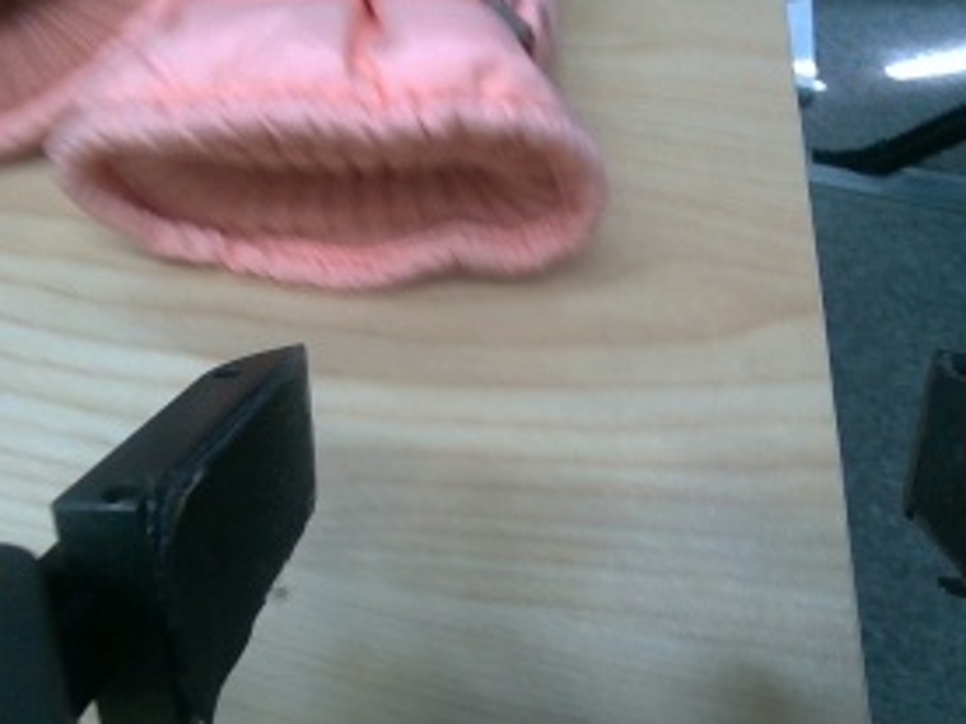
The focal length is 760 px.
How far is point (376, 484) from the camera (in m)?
0.132
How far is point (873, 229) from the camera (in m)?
1.104
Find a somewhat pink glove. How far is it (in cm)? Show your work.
Location: (330, 141)
Opposite edges: (75, 111), (568, 111)
Span in the image = 568 − 75 = 493 px
Physical span ≈ 8.7 cm
Distance from the camera = focal length × physical span / span in the image = 760 × 8.7 / 493 = 13.4 cm
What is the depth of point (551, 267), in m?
0.169
